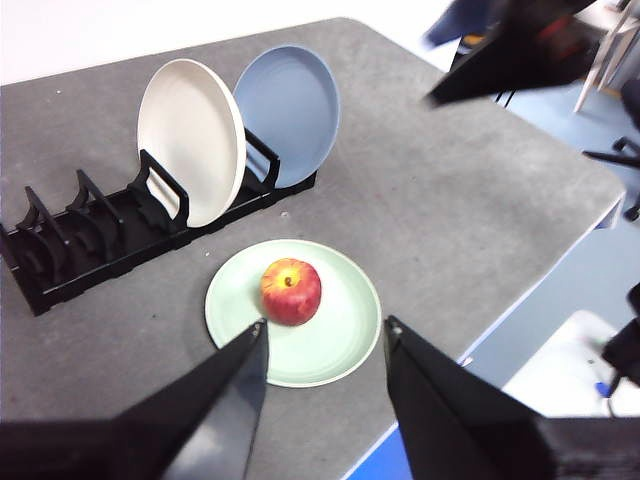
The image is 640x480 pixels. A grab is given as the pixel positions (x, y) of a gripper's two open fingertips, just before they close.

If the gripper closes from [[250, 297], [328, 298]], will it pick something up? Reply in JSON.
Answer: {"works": true}

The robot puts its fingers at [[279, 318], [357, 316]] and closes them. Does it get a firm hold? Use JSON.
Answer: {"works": false, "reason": "finger_hits_object"}

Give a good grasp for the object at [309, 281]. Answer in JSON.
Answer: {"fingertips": [[250, 289], [329, 300]]}

